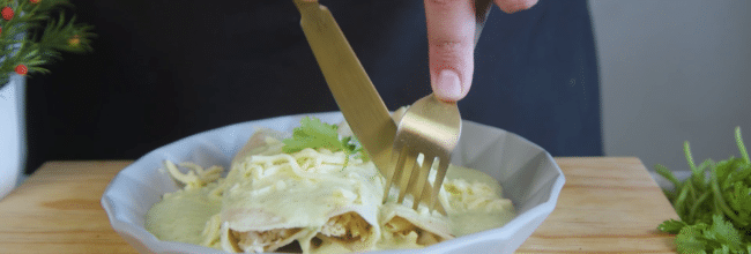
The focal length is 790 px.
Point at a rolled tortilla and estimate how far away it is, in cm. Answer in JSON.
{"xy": [413, 226], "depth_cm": 42.3}
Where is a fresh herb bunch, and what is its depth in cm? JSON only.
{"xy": [320, 139], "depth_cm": 46.6}
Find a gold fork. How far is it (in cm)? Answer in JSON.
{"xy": [426, 141], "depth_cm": 42.8}
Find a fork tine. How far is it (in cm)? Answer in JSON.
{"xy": [396, 167], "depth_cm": 42.8}
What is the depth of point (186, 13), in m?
0.623
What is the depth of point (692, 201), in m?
0.519
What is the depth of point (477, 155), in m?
0.537
